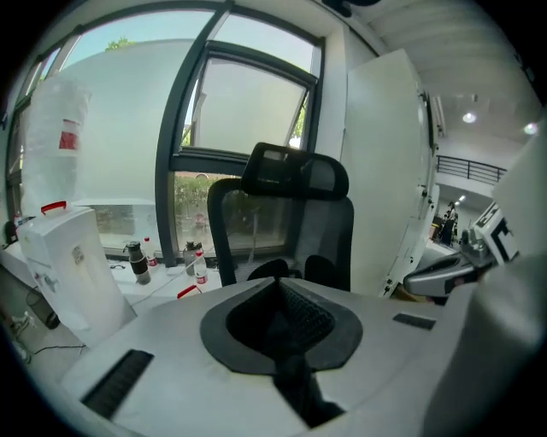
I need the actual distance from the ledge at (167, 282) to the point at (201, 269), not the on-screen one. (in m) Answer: 0.240
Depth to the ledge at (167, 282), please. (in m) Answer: 0.550
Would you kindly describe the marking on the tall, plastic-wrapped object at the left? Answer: It has a red label-like patch on it.
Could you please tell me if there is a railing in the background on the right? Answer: Yes, there is.
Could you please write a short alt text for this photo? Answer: A fisheye view of a bright office area with a black mesh chair in front of large dark-framed windows.
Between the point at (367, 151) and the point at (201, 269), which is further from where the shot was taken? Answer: point at (201, 269)
